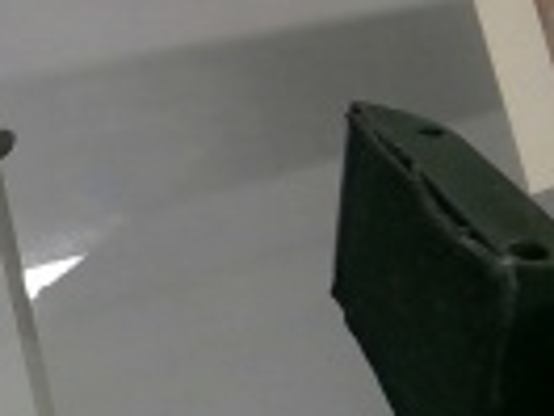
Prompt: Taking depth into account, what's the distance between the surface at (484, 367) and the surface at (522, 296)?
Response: 7 mm

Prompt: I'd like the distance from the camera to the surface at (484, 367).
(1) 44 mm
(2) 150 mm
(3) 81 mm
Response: 3

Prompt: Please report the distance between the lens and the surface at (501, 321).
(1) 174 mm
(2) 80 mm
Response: 2

